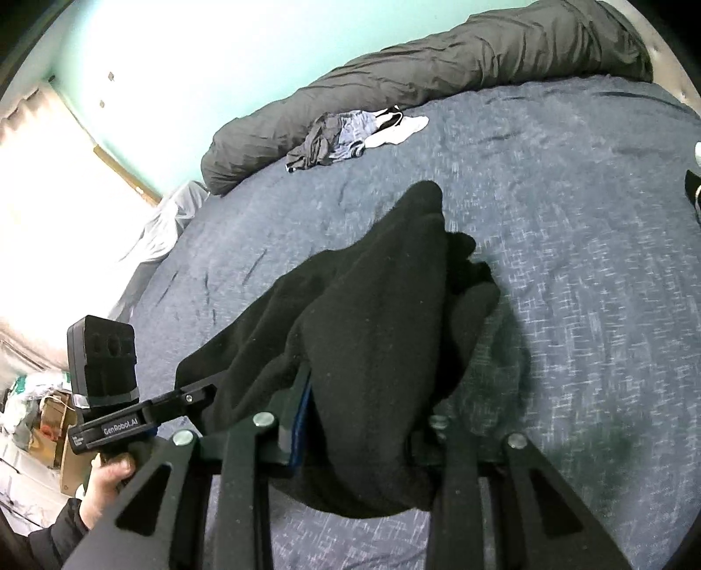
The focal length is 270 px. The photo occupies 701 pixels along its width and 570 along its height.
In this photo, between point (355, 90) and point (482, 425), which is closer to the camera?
point (482, 425)

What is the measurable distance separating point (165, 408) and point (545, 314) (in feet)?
1.000

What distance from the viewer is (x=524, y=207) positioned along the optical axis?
26.3cm

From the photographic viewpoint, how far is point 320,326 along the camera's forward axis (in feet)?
0.377

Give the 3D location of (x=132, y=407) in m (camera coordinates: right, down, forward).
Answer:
(-0.136, 0.065, 0.119)

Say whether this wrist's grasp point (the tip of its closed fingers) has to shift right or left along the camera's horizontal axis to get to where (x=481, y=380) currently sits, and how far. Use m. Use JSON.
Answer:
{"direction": "right", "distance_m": 0.108}

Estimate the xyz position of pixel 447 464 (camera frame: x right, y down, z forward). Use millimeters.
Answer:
(26, 42, 59)

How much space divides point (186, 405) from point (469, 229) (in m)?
0.327

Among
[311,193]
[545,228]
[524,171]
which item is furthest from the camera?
[311,193]

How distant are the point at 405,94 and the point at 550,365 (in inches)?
29.11

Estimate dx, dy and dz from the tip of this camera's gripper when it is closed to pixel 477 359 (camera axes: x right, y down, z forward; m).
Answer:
(0.109, 0.012, 0.083)

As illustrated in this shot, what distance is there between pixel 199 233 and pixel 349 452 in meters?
1.085

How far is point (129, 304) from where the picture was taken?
90.6cm

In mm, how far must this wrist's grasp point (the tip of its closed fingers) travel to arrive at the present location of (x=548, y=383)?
162

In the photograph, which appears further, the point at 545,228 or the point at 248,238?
the point at 248,238

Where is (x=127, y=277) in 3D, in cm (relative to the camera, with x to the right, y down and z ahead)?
(-101.4, -11.7, 92.2)

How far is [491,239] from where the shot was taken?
0.878 ft

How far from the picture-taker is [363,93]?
61.5 centimetres

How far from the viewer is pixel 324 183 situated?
1.844 feet

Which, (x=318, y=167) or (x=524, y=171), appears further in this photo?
(x=318, y=167)

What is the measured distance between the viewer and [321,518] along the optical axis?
19.2 cm

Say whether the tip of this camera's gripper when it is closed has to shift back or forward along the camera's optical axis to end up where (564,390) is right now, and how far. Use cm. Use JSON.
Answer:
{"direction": "forward", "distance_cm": 2.5}

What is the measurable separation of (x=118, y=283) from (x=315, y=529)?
4.376ft

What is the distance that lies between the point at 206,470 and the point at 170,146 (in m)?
1.821

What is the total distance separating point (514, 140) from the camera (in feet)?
1.098

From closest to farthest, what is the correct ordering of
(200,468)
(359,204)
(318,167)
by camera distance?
(200,468) < (359,204) < (318,167)

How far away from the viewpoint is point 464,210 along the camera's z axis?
0.311 metres
